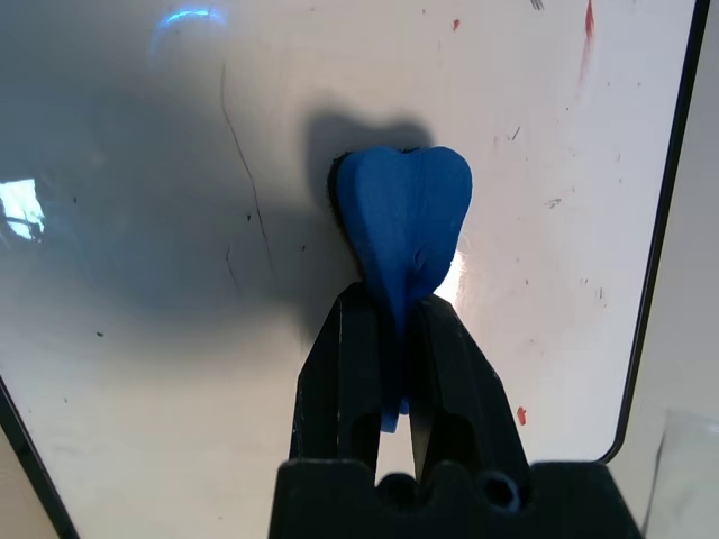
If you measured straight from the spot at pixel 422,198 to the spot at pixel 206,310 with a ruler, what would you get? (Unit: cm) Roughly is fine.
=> Somewhere around 6 cm.
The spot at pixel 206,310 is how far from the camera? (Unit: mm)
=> Somewhere near 118 mm.
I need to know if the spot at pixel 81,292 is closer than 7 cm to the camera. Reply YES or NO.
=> NO.
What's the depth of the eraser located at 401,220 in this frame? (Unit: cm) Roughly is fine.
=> Looks like 11 cm.
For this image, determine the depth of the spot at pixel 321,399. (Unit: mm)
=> Its depth is about 80 mm.
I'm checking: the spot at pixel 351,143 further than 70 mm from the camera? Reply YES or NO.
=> YES.
